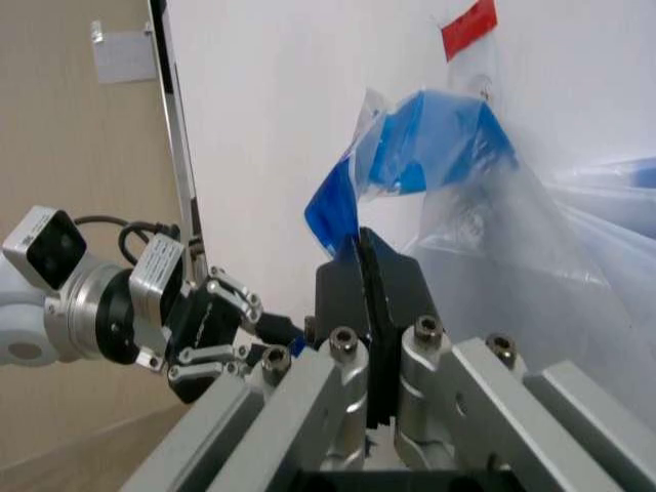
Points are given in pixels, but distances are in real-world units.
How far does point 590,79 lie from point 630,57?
0.073 ft

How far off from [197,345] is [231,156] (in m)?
0.485

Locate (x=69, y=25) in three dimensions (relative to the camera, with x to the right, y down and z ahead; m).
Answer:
(-1.358, -0.888, 1.735)

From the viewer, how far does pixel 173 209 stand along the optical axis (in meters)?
2.025

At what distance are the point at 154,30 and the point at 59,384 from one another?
1506 mm

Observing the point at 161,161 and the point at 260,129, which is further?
the point at 161,161

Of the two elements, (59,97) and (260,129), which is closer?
(260,129)

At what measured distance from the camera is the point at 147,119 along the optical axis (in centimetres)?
193.5

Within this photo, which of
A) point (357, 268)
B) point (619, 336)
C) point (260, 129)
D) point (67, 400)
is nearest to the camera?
point (357, 268)

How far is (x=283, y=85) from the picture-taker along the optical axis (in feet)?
1.755

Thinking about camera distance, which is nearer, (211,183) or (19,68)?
(211,183)

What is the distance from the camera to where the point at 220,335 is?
11.87 inches

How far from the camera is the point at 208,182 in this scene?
32.51 inches

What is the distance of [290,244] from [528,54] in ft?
1.309

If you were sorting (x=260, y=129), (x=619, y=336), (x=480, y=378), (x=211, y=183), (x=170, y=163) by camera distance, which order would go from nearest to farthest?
(x=480, y=378), (x=619, y=336), (x=260, y=129), (x=211, y=183), (x=170, y=163)

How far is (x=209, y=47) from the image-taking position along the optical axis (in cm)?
72.1

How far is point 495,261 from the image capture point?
29.1 cm

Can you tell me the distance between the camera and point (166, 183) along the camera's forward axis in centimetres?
200.2

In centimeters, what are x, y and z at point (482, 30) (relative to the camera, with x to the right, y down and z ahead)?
(14.1, -14.8, 29.7)

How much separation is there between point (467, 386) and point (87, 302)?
0.327m

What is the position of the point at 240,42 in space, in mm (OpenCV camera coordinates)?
(-160, -291, 621)

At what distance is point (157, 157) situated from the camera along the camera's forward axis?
1971 mm

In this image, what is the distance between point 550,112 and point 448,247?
11.7cm
